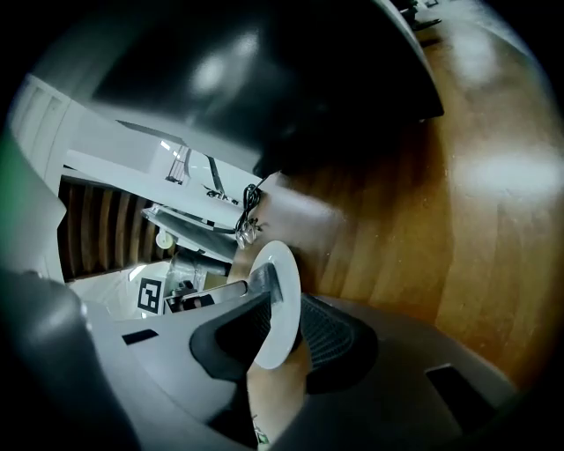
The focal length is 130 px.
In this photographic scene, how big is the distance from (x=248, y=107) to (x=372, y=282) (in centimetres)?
23.0

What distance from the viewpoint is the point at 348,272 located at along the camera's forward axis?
131 mm

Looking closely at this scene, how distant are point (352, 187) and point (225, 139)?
0.23 meters

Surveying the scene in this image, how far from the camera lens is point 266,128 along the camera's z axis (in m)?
0.16

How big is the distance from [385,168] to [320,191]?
101 mm

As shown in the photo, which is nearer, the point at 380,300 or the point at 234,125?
the point at 380,300

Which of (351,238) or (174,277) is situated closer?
(351,238)

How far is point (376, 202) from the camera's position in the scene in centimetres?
12.4

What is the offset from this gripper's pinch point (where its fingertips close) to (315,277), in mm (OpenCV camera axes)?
(49, 12, 63)

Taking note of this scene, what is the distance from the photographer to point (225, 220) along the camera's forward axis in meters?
1.10

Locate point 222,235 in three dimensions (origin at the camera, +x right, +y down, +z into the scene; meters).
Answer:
(-0.711, 0.076, 1.466)

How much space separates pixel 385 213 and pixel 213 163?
1.40 metres

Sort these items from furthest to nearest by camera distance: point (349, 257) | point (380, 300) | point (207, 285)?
1. point (207, 285)
2. point (349, 257)
3. point (380, 300)

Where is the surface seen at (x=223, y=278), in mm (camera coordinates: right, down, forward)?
(-865, 715, 1751)

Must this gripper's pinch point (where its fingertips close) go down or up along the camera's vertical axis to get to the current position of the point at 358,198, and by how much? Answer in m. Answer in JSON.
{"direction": "up", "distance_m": 0.089}

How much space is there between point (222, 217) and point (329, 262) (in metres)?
1.10

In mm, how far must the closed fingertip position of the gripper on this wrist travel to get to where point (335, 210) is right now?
126

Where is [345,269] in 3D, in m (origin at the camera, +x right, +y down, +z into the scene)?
(0.068, 0.044, 0.137)

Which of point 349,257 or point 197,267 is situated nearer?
point 349,257

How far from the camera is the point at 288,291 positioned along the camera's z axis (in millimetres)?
185

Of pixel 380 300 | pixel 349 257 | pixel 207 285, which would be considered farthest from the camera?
pixel 207 285

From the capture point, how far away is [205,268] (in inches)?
75.76

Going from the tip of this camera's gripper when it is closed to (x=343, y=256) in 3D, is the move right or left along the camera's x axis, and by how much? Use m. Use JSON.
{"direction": "right", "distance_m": 0.075}

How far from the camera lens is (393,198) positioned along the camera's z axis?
0.11 m

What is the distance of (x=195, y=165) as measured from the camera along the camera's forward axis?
42.55 inches

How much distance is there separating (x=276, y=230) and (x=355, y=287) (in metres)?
0.20

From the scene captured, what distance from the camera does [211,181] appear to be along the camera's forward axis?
1216 mm
